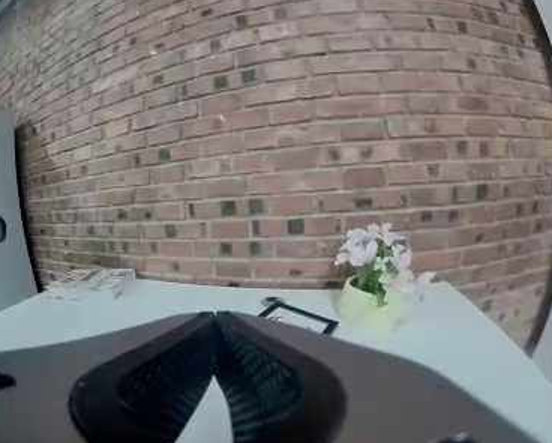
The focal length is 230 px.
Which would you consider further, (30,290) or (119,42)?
(30,290)

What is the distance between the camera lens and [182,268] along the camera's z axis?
66.1 cm

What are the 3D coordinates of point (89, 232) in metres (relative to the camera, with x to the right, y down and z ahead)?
(-0.698, 0.054, 0.666)

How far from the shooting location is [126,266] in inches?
26.72

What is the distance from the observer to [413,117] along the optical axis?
536 millimetres

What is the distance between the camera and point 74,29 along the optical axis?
0.49m

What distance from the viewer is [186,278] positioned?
66.7 centimetres

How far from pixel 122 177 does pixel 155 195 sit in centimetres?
14.6

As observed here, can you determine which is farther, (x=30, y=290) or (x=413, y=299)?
(x=30, y=290)

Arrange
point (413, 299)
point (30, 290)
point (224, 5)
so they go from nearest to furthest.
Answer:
point (413, 299)
point (224, 5)
point (30, 290)

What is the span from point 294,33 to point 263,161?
363mm

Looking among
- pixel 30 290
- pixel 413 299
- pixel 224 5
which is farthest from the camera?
pixel 30 290

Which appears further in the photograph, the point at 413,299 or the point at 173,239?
the point at 173,239

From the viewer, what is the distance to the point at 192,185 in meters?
0.61

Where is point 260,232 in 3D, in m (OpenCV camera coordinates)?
(-0.042, 0.029, 0.621)

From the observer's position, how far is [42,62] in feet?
1.71

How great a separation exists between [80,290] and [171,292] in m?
0.28

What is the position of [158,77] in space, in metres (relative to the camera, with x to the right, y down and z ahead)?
(-0.338, -0.443, 0.540)

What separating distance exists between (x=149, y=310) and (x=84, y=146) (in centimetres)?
63.7

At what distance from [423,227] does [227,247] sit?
54.1 centimetres

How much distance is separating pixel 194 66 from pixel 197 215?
441 millimetres

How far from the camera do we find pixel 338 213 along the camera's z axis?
0.60 m

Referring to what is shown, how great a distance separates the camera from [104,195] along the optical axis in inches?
24.86
